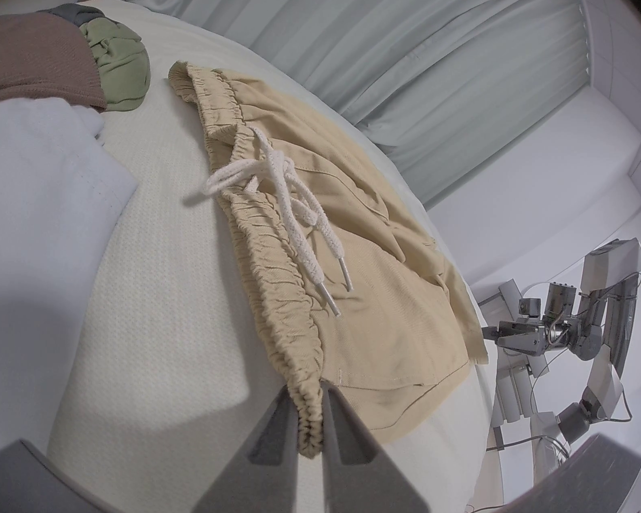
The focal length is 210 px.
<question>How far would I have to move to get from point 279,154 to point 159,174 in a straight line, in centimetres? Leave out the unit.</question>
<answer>7.0</answer>
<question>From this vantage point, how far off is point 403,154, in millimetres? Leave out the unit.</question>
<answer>1489</answer>
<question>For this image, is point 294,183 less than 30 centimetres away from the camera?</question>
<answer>Yes</answer>
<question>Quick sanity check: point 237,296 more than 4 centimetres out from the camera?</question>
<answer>Yes</answer>
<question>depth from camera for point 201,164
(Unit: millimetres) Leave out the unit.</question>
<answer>122</answer>
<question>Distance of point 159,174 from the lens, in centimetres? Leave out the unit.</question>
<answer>9.5</answer>
